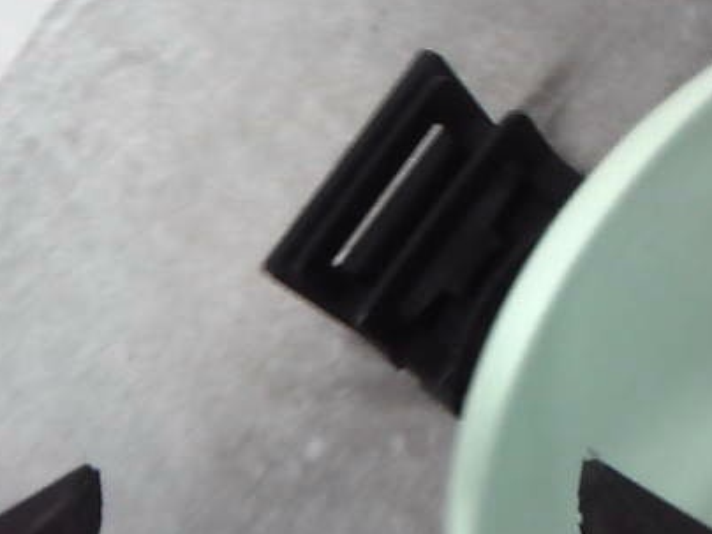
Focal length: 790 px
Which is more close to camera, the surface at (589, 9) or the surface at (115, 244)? The surface at (589, 9).
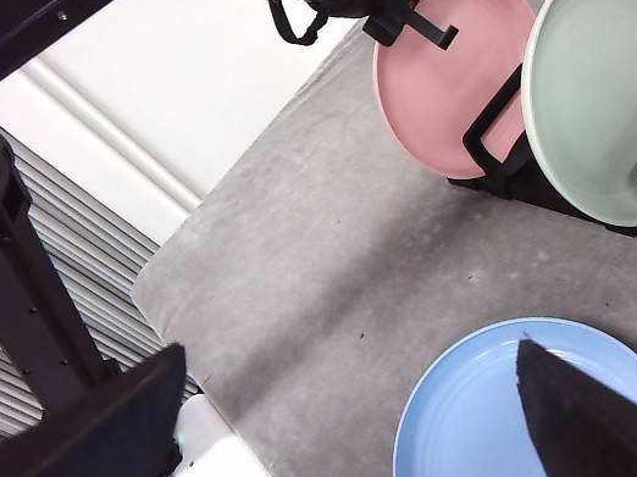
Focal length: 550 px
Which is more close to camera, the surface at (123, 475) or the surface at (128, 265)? The surface at (123, 475).
